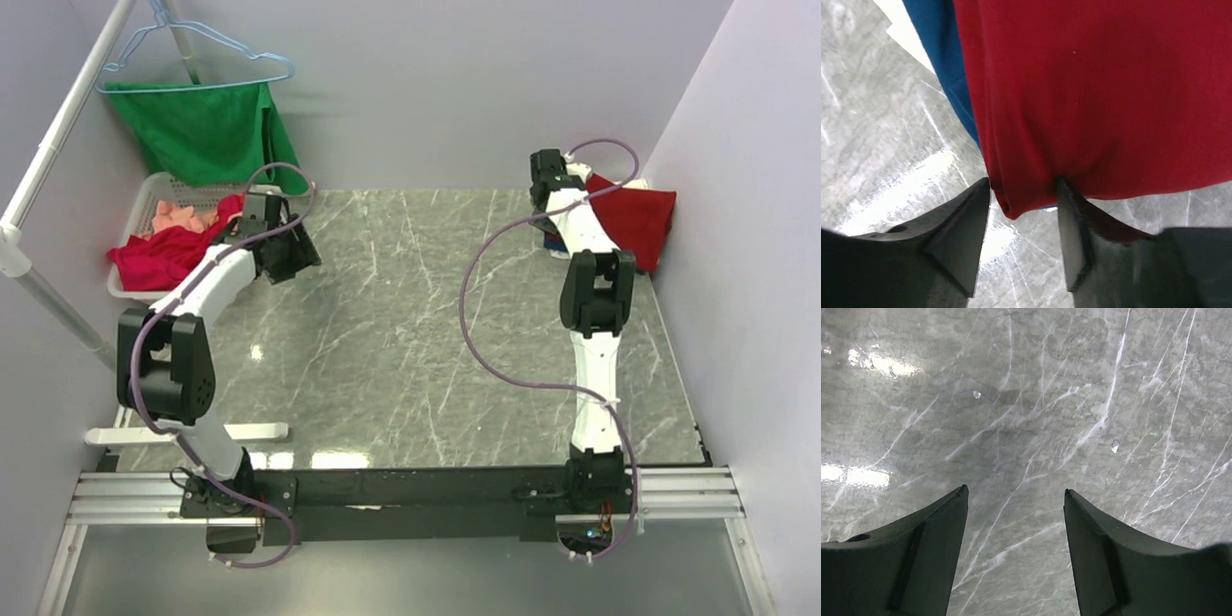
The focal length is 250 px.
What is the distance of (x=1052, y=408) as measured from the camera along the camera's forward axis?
0.260 meters

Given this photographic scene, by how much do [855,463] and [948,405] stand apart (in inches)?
3.58

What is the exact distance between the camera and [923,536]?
8.6cm

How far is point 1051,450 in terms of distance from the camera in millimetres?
273

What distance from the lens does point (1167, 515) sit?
380mm

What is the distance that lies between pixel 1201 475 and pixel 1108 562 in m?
0.402

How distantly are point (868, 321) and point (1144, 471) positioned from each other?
0.337m

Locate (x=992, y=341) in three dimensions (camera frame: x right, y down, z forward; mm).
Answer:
(-29, -108, 221)

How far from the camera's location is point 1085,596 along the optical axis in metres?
0.099

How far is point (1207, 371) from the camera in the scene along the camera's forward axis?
32.8 cm

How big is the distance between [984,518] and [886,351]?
0.174 meters

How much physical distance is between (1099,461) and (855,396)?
0.826ft

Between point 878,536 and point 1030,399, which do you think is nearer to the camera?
point 878,536

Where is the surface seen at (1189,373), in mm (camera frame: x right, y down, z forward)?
(210, -116, 318)

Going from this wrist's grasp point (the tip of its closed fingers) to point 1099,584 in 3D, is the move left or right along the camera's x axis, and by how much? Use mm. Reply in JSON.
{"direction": "right", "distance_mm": 29}

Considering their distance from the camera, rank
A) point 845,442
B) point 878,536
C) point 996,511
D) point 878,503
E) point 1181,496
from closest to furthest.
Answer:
point 878,536, point 845,442, point 878,503, point 996,511, point 1181,496

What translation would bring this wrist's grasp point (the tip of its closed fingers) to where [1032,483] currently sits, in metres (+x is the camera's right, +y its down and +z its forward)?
(0.014, 0.004, 0.127)

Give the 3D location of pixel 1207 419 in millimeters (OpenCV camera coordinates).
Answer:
(259, -63, 354)

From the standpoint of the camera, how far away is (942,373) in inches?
8.39

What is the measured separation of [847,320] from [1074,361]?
0.637 feet

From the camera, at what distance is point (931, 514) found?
0.099 metres

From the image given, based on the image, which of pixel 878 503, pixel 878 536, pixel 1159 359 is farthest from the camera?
pixel 1159 359

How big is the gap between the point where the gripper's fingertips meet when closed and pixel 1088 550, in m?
0.064

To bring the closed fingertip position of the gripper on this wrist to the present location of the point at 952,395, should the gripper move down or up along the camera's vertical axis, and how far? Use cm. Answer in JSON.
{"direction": "up", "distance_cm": 7.8}

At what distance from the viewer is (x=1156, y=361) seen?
0.963 ft

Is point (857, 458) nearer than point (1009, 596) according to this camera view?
Yes

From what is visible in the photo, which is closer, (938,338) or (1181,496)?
(938,338)
